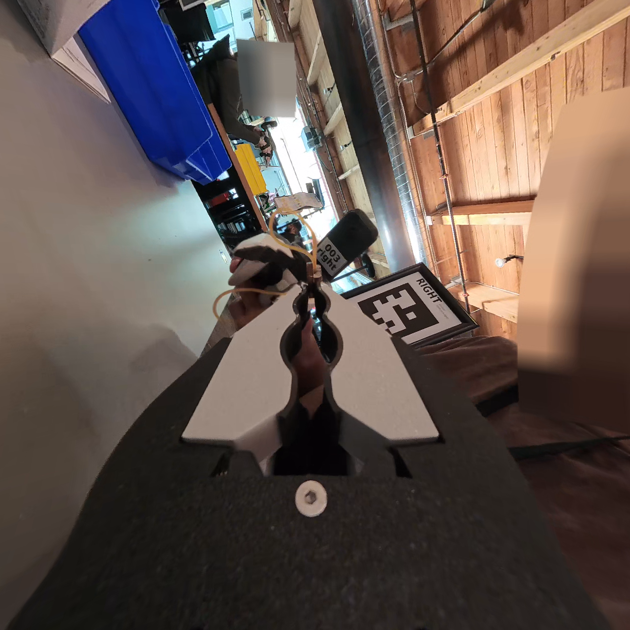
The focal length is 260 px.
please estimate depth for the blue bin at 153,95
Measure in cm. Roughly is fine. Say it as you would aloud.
thirty-six centimetres
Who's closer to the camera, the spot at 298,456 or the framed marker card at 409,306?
the spot at 298,456
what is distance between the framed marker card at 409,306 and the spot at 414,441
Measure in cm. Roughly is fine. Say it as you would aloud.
sixty-six centimetres
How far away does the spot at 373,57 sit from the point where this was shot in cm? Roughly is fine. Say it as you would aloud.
three hundred seventeen centimetres
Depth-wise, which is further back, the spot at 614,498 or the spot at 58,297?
the spot at 614,498
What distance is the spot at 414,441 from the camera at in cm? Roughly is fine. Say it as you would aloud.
six centimetres
